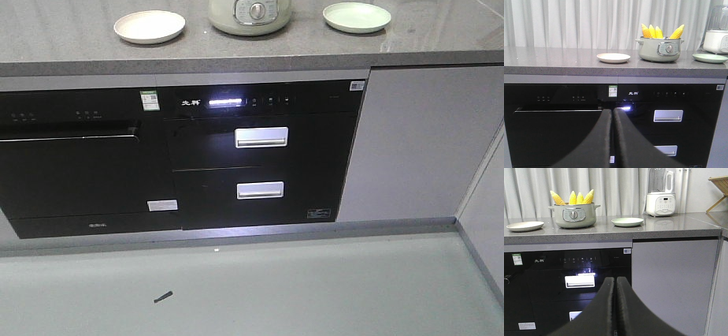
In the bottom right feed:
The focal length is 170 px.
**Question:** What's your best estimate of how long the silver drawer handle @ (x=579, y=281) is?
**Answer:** 0.16 m.

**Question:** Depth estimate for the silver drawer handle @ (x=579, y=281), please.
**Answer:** 0.98 m.

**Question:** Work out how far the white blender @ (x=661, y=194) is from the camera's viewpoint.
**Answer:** 1.25 m.

